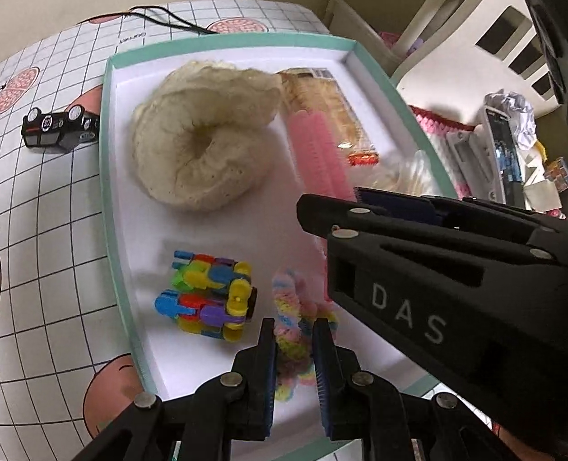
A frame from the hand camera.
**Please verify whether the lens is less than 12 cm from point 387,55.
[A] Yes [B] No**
[B] No

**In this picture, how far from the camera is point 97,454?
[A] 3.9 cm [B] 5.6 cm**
[A] 3.9 cm

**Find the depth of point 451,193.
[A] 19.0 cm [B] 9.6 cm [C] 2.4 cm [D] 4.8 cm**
[A] 19.0 cm

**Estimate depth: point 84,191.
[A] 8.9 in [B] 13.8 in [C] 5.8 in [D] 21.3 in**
[C] 5.8 in

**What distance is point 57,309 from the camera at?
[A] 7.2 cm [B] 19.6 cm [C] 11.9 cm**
[C] 11.9 cm

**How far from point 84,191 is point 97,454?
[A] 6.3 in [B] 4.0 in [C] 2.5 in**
[A] 6.3 in

